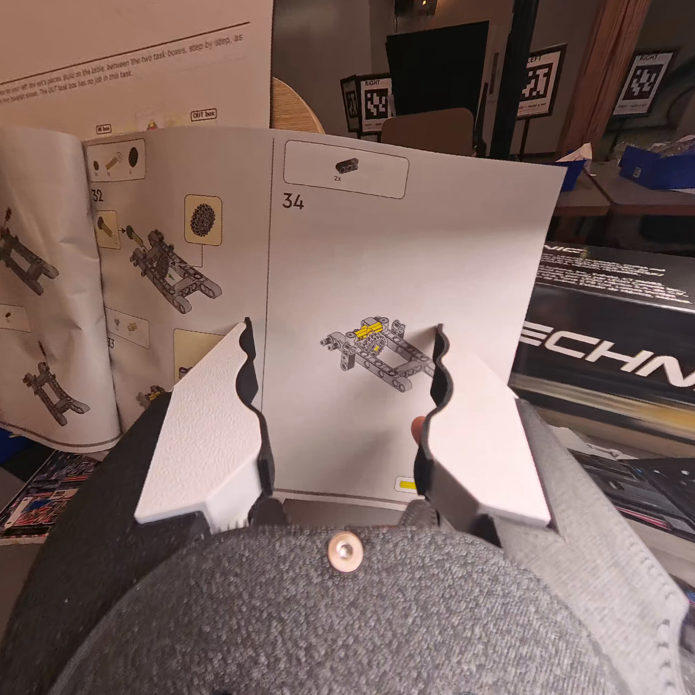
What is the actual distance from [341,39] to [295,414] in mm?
4485

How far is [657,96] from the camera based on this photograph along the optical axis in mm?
1758

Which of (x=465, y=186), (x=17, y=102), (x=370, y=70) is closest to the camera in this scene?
(x=465, y=186)

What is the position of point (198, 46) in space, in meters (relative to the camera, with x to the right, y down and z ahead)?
(-0.071, -0.143, 0.139)

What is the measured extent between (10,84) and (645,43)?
5670mm

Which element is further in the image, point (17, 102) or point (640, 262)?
point (17, 102)

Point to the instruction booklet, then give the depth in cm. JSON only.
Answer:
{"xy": [376, 263], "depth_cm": 13.5}

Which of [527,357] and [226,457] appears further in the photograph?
[527,357]

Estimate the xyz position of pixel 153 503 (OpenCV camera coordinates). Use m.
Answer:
(-0.040, 0.032, 0.060)

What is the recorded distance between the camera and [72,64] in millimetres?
166

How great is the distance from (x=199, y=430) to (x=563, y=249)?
214 millimetres

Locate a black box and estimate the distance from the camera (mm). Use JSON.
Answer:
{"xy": [601, 319], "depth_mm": 136}

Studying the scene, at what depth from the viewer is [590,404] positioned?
15.5 cm

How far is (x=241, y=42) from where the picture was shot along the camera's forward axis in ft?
0.432

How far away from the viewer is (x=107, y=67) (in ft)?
0.520

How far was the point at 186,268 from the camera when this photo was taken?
5.89 inches

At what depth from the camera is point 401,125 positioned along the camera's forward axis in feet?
3.645

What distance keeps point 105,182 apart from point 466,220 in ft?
0.643

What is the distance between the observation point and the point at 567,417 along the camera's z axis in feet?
0.547
